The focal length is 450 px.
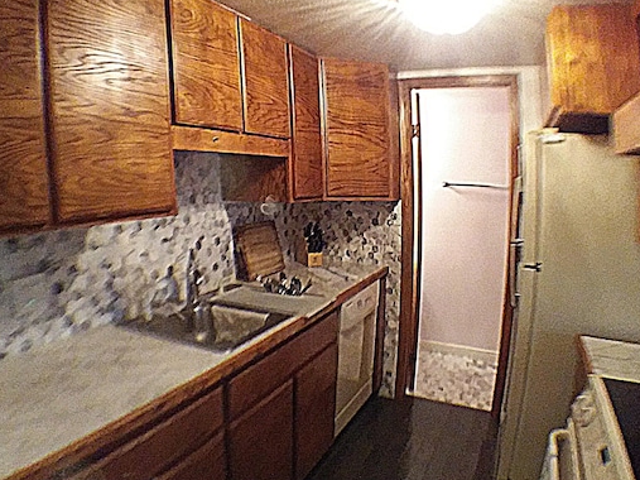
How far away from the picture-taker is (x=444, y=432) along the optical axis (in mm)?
2642

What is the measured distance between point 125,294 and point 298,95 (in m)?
1.20

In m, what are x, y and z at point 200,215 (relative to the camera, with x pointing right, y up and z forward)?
(-0.59, 0.12, 2.18)

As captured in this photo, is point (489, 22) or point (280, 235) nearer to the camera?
point (489, 22)

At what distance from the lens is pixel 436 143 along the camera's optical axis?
3.67m

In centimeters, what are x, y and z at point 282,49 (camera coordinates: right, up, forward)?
(-17, 84, 202)

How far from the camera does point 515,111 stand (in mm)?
2714

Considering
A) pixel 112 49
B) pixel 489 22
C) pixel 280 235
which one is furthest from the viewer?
pixel 280 235

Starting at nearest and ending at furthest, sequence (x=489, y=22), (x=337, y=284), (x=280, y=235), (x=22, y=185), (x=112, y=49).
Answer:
(x=22, y=185) < (x=112, y=49) < (x=489, y=22) < (x=337, y=284) < (x=280, y=235)

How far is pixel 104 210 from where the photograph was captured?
1.24m

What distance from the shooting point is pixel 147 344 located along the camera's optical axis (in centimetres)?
155

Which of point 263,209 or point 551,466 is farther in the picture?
point 263,209

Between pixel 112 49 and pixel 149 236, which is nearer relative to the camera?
pixel 112 49

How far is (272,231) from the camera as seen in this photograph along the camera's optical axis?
268 centimetres

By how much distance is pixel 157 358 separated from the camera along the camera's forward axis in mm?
1429

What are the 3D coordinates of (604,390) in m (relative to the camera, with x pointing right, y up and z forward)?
(0.79, -0.42, 1.32)

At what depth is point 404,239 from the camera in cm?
290

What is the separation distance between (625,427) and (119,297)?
1.68m

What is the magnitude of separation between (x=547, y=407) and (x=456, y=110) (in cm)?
233

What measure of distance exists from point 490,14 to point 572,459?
1.50 m

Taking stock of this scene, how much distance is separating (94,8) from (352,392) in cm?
218

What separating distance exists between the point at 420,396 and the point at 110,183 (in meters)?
2.52

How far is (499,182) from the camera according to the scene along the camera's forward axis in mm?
3552
